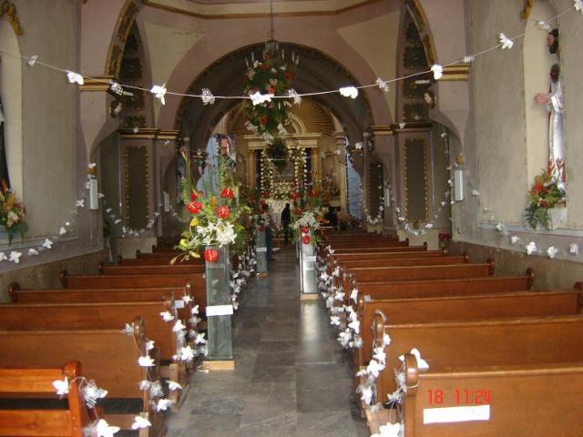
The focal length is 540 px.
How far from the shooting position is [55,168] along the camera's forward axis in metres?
5.62

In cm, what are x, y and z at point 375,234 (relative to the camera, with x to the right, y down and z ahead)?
(168, 32, 1074)

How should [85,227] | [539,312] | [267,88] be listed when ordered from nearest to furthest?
[539,312] < [85,227] < [267,88]

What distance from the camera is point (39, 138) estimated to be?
17.3ft

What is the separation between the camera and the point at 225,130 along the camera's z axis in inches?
830

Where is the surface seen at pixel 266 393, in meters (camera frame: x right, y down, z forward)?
(-0.19, 1.32, 4.05)

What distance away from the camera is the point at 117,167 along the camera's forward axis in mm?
10016

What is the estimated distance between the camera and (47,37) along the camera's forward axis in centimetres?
547

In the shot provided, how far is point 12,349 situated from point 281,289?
6.10 meters

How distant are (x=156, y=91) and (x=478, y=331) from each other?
3.80 meters

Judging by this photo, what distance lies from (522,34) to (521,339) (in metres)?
3.23

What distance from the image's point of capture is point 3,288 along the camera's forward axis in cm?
438

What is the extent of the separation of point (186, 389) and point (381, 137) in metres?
7.61

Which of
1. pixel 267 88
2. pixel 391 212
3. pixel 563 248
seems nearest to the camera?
pixel 563 248

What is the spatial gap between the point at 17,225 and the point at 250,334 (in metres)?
2.65

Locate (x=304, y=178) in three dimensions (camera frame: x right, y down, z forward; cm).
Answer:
(53, -160, 2169)

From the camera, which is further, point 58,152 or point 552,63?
point 58,152

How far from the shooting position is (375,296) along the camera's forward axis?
435 centimetres

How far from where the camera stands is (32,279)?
490 cm

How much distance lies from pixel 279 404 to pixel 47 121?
3.72 m

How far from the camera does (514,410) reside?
210 centimetres

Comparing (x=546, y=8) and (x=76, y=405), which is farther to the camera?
(x=546, y=8)

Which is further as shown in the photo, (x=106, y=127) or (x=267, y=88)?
(x=267, y=88)
